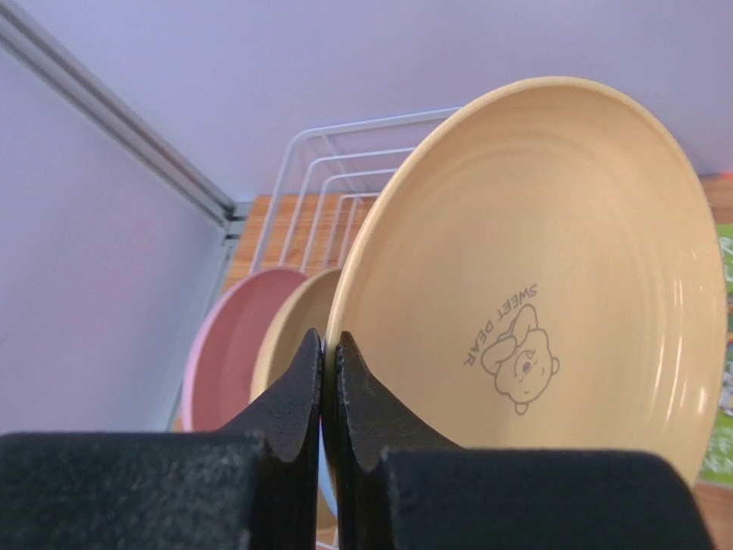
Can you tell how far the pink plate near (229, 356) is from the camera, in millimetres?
383 millimetres
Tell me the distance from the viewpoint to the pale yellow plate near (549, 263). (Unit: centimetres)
20.3 centimetres
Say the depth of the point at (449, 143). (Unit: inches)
6.1 inches
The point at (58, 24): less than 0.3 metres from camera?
no
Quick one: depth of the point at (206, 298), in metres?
0.669 metres
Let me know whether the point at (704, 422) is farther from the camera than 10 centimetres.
yes
